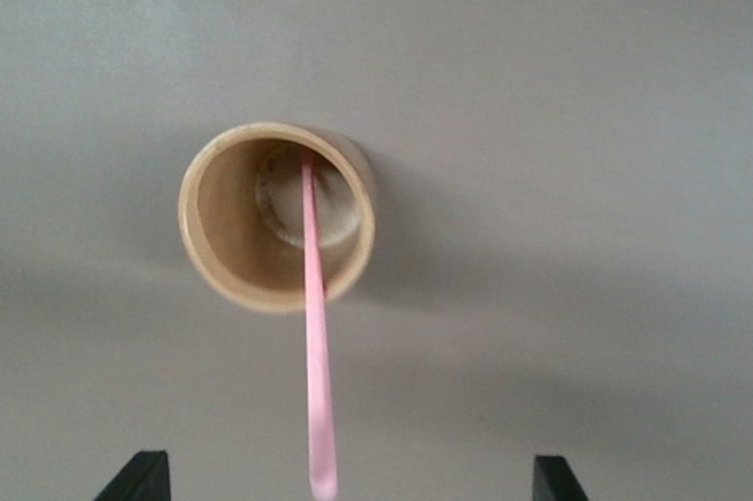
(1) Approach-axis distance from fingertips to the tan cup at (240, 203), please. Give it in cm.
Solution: Roughly 17 centimeters.
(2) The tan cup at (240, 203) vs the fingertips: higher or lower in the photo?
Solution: Higher.
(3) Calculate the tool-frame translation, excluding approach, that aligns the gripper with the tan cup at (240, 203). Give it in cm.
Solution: 7 centimeters to the left; 6 centimeters up.
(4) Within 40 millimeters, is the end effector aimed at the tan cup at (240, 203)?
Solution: no
